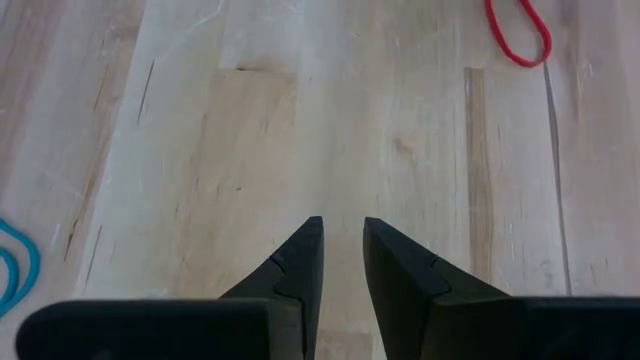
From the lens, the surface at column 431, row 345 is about 2.4 in away.
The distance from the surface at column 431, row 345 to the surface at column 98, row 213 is 6.1 in.
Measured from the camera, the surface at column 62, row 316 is 1.3 in away.
